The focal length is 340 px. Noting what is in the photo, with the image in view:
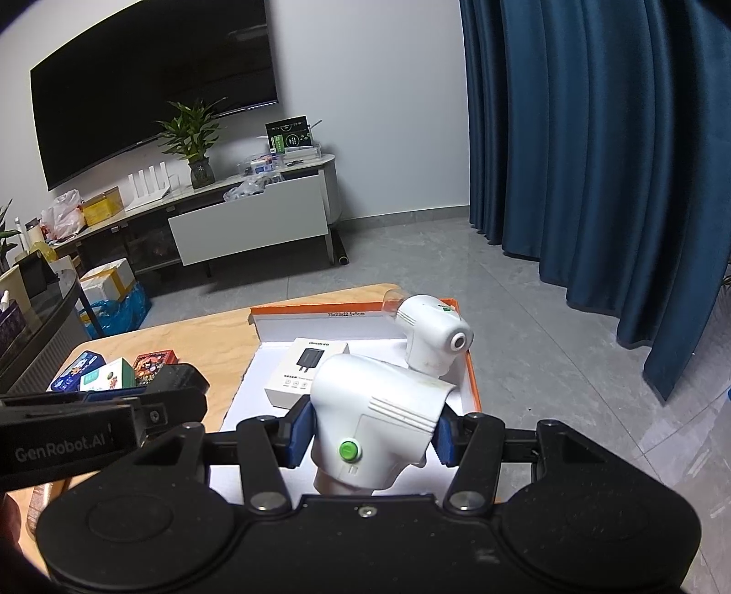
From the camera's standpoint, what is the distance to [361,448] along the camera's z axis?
0.382ft

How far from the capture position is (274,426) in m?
0.102

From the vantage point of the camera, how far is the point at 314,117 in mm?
1379

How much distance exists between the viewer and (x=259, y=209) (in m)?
1.147

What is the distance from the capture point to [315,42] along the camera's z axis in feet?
3.779

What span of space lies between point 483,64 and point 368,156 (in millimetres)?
722

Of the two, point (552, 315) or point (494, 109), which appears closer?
point (552, 315)

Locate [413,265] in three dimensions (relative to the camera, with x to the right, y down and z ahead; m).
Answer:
(0.183, -0.226, 1.372)

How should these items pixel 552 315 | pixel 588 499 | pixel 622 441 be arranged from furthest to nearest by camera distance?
pixel 552 315, pixel 622 441, pixel 588 499

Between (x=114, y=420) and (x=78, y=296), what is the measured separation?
0.789 m

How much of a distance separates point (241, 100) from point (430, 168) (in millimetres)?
983

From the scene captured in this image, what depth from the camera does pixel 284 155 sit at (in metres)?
1.326

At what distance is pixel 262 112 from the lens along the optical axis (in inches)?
51.97

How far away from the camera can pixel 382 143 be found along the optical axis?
4.917ft

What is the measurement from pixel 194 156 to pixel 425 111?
1.083 metres

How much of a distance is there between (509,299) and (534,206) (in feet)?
1.394

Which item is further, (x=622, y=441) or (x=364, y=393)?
(x=622, y=441)

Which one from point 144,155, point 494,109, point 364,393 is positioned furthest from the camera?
point 144,155

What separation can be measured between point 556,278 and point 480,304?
0.351 meters

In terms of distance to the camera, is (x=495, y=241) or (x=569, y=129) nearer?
(x=569, y=129)

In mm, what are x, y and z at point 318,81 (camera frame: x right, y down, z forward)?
(-229, -1105, 1273)

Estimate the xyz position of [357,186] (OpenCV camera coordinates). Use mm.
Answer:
(-52, -680, 1624)

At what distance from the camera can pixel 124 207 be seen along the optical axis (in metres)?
1.359
